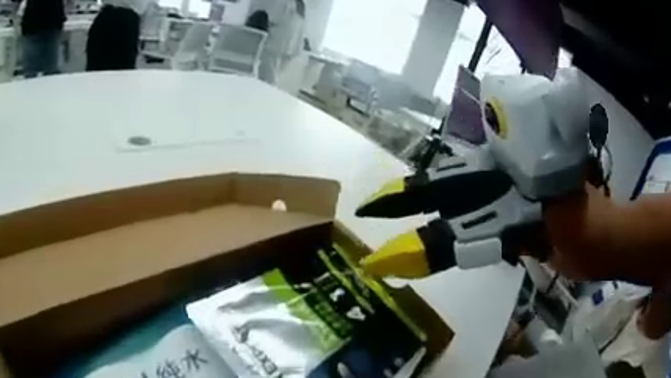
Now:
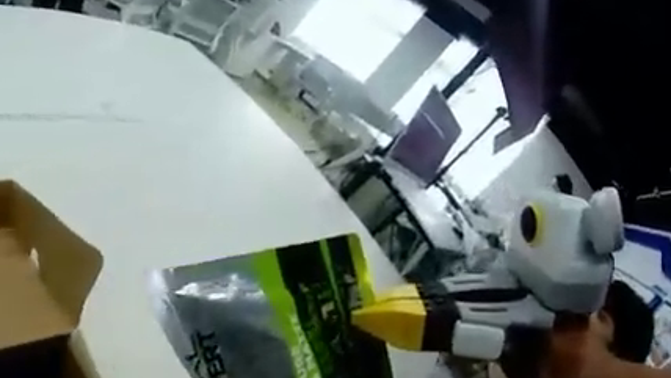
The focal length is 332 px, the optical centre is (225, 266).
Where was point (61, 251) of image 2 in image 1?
[302, 192]
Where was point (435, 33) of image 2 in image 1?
[446, 6]
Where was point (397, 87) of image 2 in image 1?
[431, 70]
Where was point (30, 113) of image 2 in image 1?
[189, 143]
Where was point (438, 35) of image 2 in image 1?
[449, 7]
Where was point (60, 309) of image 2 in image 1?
[316, 216]
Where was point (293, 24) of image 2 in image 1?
[319, 36]
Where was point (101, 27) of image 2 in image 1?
[185, 77]
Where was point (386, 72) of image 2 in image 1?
[417, 58]
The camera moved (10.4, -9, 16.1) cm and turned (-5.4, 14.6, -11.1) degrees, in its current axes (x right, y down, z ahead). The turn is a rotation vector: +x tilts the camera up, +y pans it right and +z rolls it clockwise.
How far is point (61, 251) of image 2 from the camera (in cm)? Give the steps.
In image 1: (302, 192)
Lens distortion: too large to triangulate
Depth ~ 16.6 cm
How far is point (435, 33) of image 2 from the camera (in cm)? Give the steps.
In image 1: (446, 6)
Lens distortion: too large to triangulate
Depth ~ 307.5 cm
